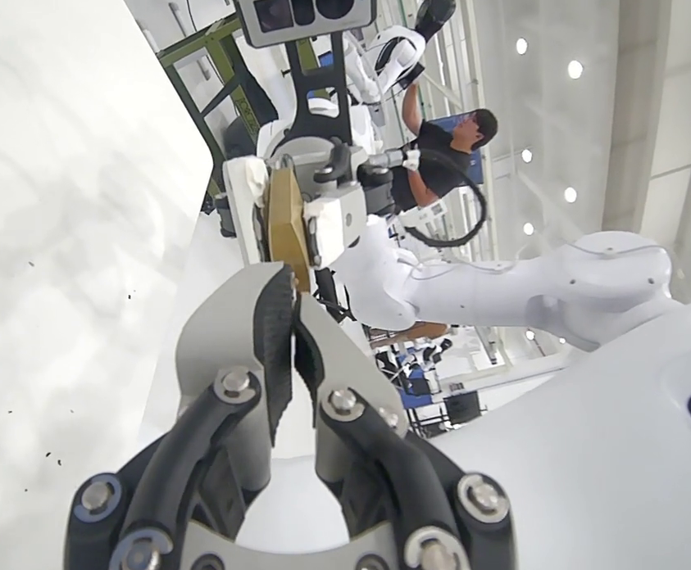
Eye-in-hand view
Report the depth value at point (206, 281). 1.812 metres
How much distance separates the camera from the padlock seen at (283, 226)? 0.125 metres
Determine whether point (79, 165) is positioned at a distance of less than 0.6 metres from the camera. (yes/no) yes
Point (609, 9) is how far from the camera? 4.283 metres
Which of point (500, 527) and point (333, 200) is the camera farther from? point (333, 200)
Guess how far point (656, 123) is from the lens. 4.317 metres
